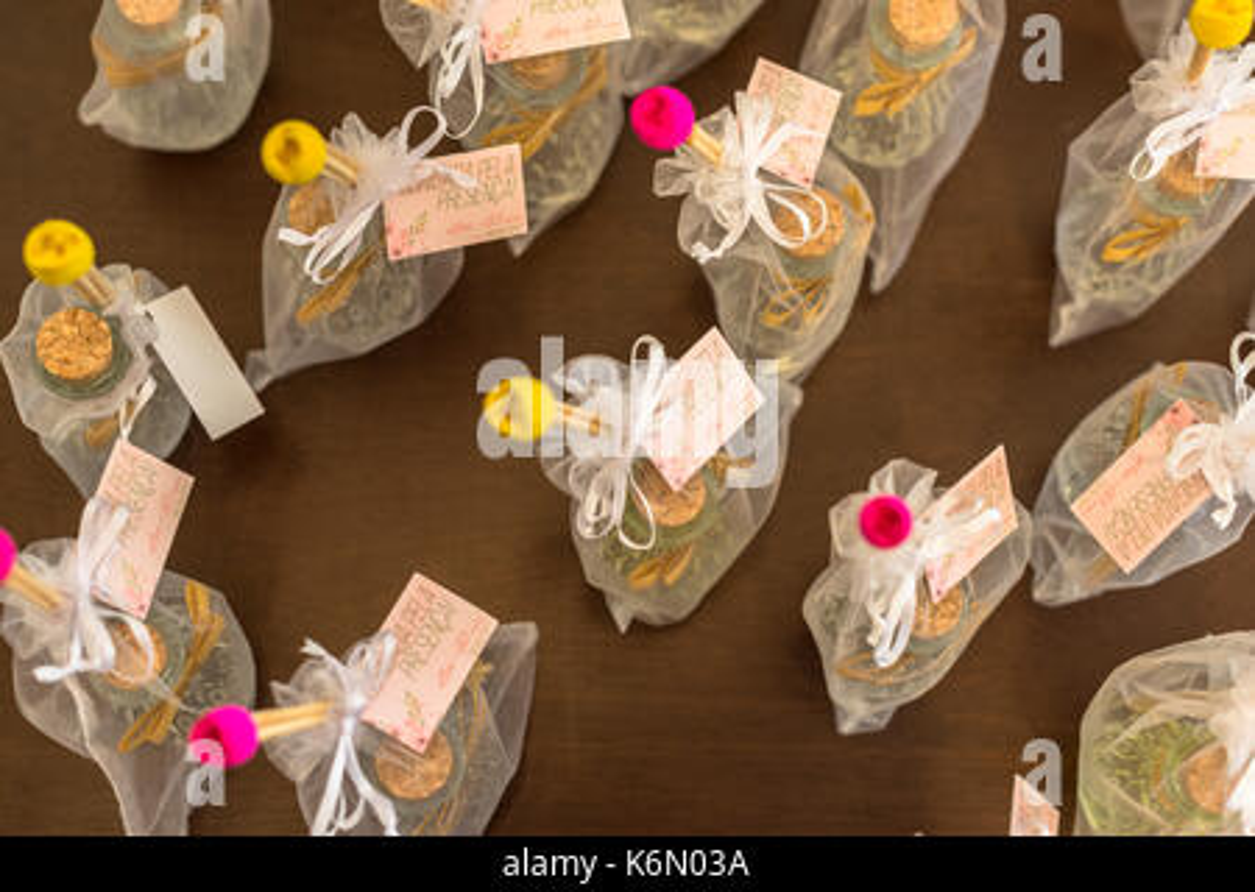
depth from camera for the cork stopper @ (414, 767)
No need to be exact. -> approx. 0.65 m
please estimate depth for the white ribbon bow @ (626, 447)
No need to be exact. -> approx. 0.64 m
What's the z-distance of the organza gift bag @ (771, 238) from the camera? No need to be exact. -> approx. 0.68 m
